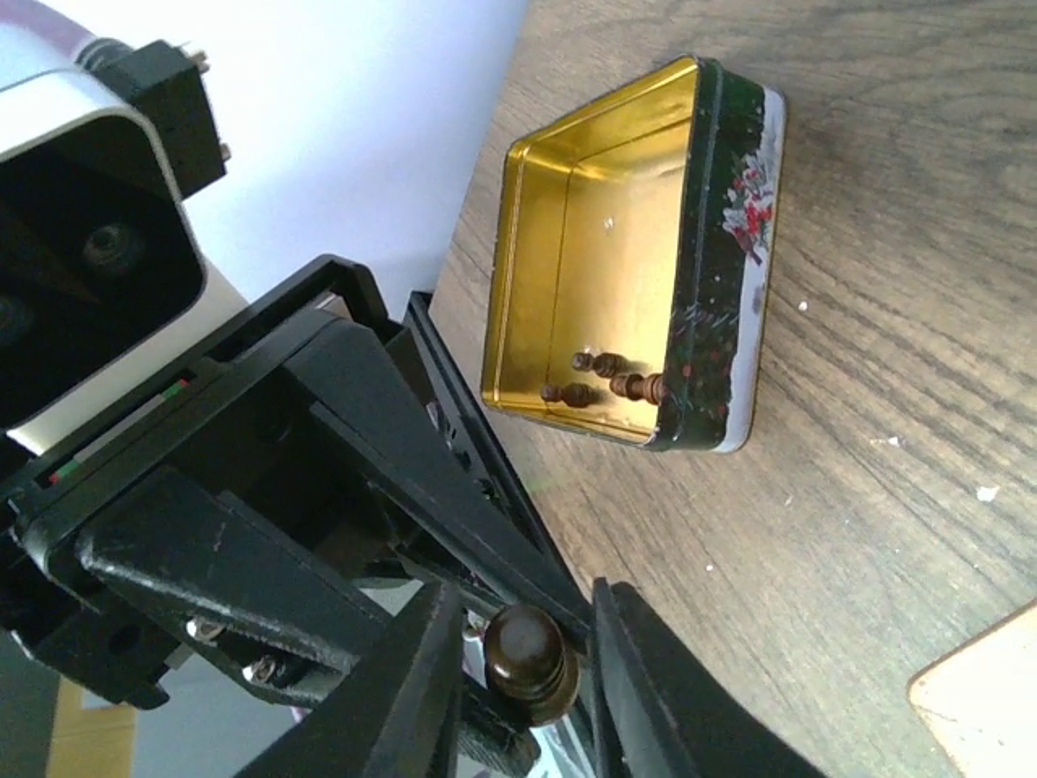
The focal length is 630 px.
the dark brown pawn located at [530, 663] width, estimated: 1.2 centimetres.
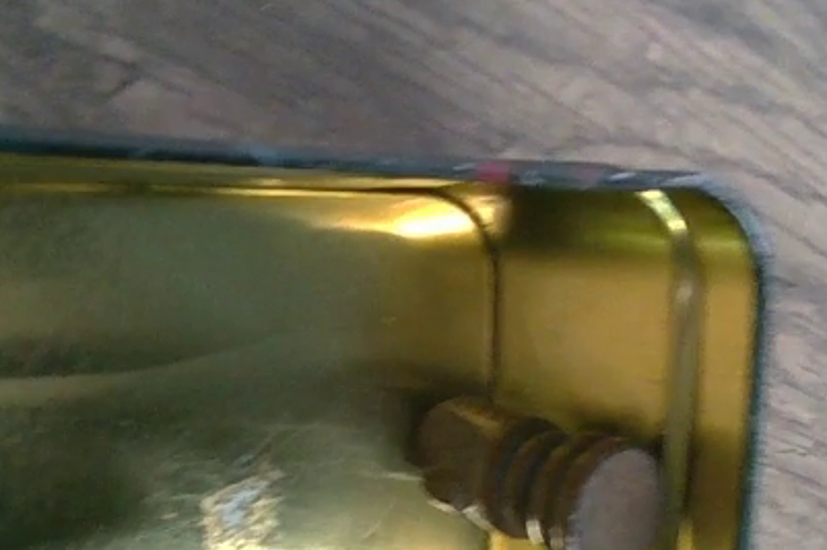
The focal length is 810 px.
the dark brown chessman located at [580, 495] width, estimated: 1.5 centimetres.
